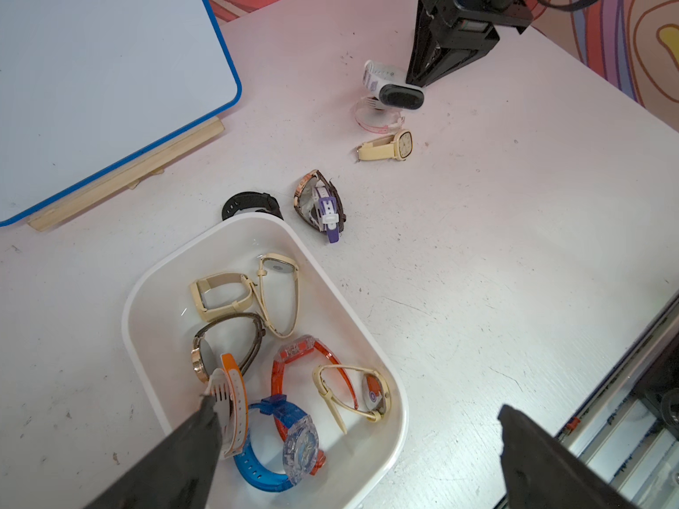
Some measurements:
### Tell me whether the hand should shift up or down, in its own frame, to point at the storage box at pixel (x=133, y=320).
down

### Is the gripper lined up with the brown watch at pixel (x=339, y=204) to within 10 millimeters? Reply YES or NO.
NO

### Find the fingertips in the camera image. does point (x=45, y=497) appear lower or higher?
lower

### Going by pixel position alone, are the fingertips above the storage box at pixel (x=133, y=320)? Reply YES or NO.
NO

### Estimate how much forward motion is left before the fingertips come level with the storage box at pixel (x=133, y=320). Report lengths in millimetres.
141 millimeters

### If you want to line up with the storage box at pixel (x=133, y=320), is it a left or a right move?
left

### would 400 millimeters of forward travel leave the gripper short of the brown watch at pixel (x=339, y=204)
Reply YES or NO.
NO

